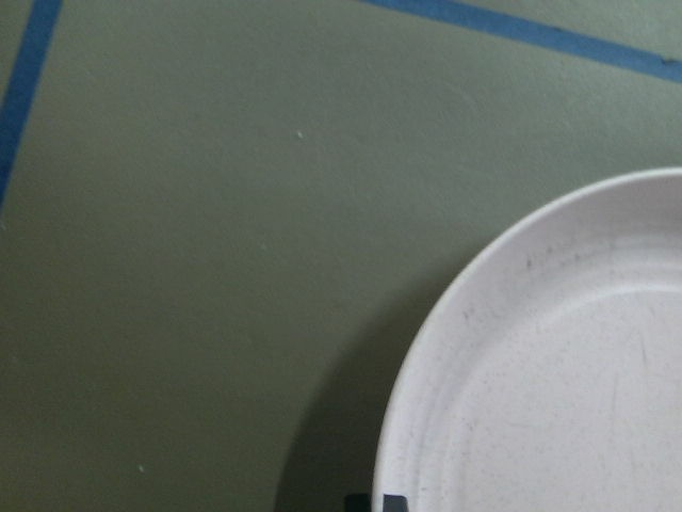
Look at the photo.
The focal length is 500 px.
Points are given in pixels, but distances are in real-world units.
A straight line from the spot at column 667, row 409 to the spot at column 427, row 362 would be 10.5 centimetres long.
The camera is separated from the spot at column 185, row 250 by 17.7 centimetres.
Seen from the camera, the spot at column 18, row 145 lies at a depth of 17.2 centimetres.
As far as I can tell, the spot at column 29, row 217 is 17.1 centimetres from the camera.
From the lens, the spot at column 535, row 411 is about 18.6 centimetres away.
As the crow flies, the spot at column 670, row 418 to the spot at column 185, row 250 is 19.8 centimetres.
The camera is separated from the spot at column 427, row 362 by 16.9 centimetres.
The distance between the lens and the spot at column 670, row 418 is 19.5 centimetres.
